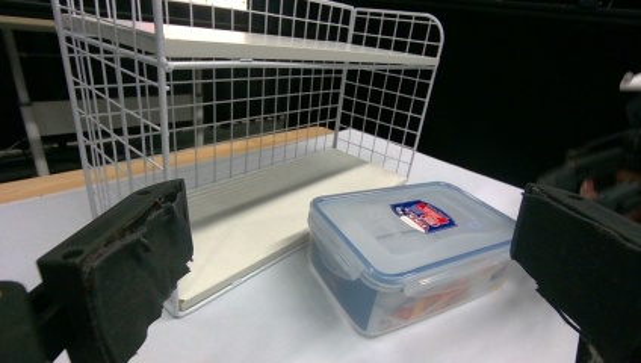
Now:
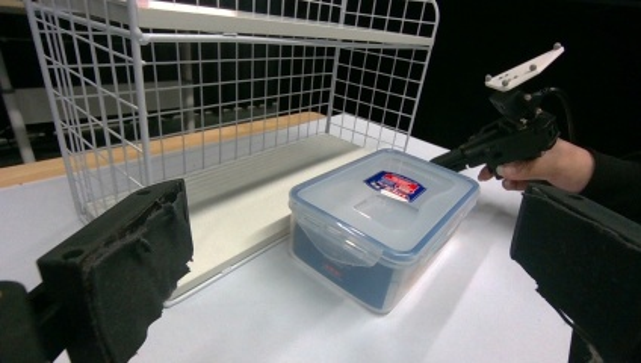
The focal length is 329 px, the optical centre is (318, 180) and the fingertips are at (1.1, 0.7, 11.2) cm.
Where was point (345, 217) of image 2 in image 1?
[348, 232]
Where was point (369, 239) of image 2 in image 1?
[358, 255]
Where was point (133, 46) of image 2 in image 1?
[159, 73]
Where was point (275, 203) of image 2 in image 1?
[285, 217]
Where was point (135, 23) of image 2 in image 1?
[162, 53]
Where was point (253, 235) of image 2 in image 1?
[263, 247]
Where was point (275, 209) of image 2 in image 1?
[285, 222]
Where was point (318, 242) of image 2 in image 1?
[322, 252]
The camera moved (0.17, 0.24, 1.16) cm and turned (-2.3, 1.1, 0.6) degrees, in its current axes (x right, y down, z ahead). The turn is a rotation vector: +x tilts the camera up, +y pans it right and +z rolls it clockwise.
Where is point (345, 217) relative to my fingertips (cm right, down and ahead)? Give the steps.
Match in image 1: (348, 232)
Lens distortion: small
Corrected for the turn = (348, 232) rotated by (2.3, -1.1, -0.6) degrees = (342, 218)
Disparity in x = 342 - 345 = -3 px, too small to triangulate
Estimated depth ≈ 26.0 cm
Right of the camera = (x - centre x) * depth / focal length = (345 - 318) * 26.0 / 329 = 2.1 cm
Down from the camera = (y - centre y) * depth / focal length = (217 - 180) * 26.0 / 329 = 2.9 cm
From the fingertips = (right, down, depth) - fingertips = (2.1, 2.9, 26.0) - (1.1, 0.7, 11.2) = (1.0, 2.2, 14.8) cm
If I closed now, would that point be between the fingertips? no
